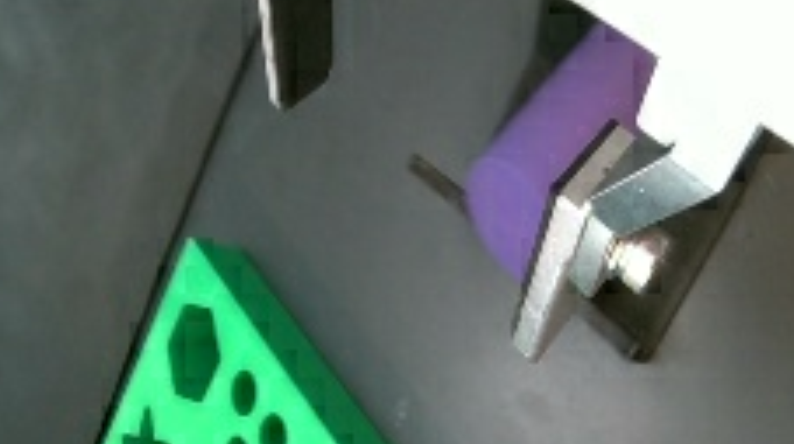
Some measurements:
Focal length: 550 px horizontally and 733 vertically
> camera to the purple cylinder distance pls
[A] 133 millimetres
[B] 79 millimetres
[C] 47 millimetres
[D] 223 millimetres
D
